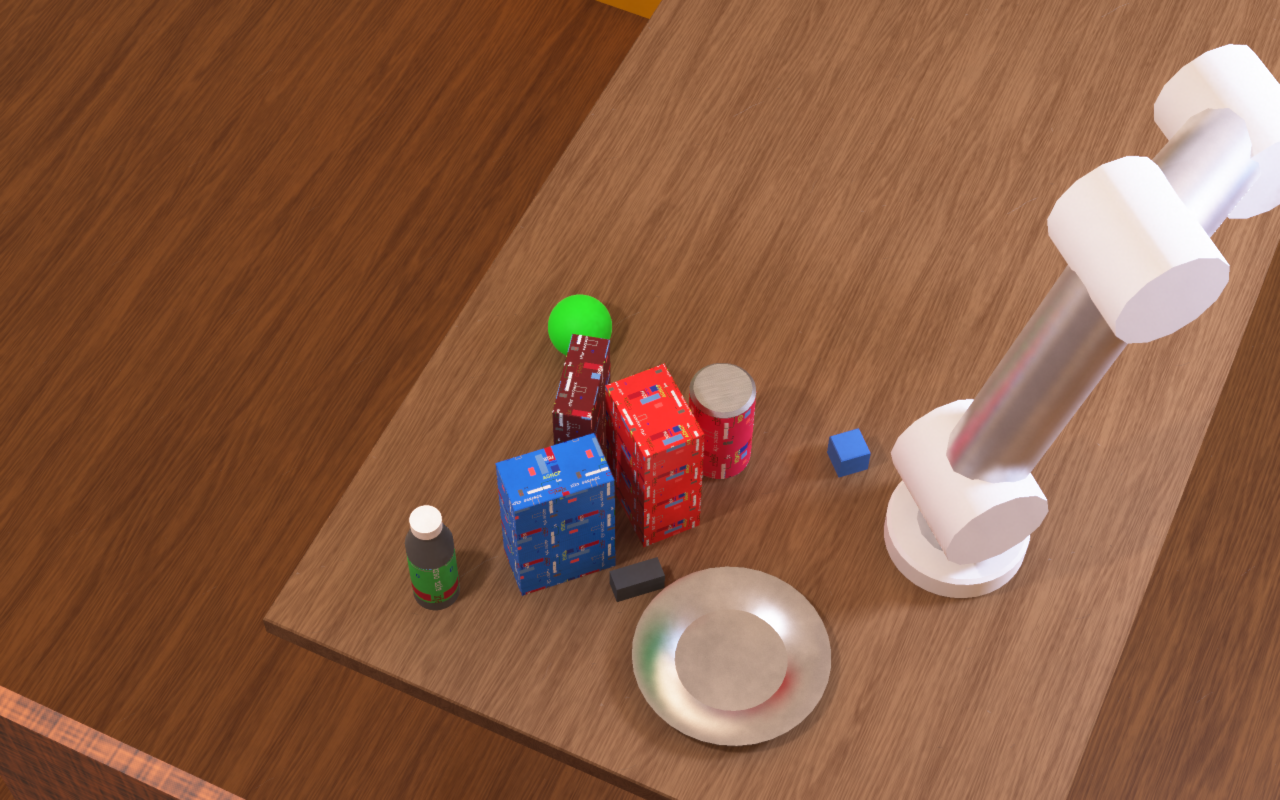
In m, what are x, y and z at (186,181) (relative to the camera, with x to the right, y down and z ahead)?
(-0.766, -0.369, 3.537)

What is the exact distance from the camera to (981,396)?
193.5 cm

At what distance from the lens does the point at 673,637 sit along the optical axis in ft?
6.68

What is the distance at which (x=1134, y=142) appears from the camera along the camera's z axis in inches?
94.62

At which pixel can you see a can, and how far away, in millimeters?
(724, 417), 2047 millimeters

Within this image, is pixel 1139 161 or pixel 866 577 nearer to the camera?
pixel 1139 161

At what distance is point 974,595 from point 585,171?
2.211ft

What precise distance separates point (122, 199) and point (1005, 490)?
6.626 ft

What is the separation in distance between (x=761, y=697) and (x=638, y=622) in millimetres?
140

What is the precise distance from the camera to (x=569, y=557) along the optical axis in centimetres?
204.1

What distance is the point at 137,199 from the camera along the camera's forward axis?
351.5 centimetres

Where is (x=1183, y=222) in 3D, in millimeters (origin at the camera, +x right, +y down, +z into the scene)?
(454, -148, 1748)

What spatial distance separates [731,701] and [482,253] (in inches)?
62.38

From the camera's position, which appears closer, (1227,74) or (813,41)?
(1227,74)

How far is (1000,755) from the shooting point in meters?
1.98

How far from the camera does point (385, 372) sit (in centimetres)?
332.0

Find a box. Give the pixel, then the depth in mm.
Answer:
(654,454), 1964 mm

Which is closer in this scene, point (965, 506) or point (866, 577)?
point (965, 506)

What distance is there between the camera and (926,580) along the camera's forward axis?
80.96 inches
